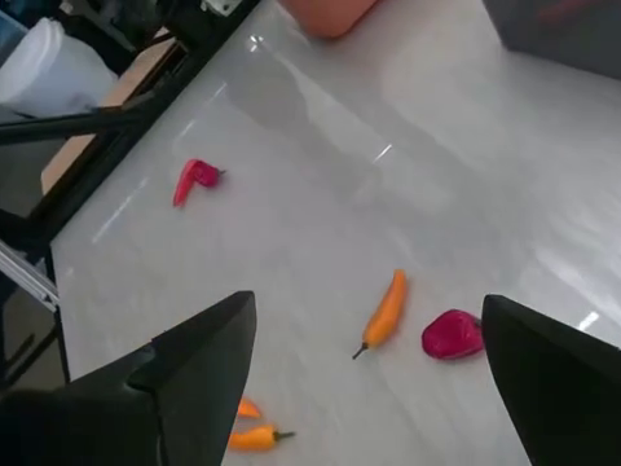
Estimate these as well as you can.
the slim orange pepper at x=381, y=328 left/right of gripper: Right
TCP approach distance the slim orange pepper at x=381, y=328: 142 millimeters
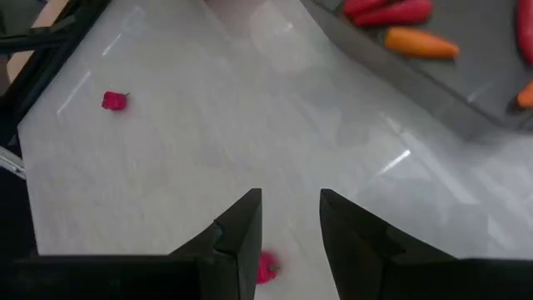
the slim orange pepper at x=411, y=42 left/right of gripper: Right
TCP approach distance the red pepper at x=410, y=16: 141 millimeters
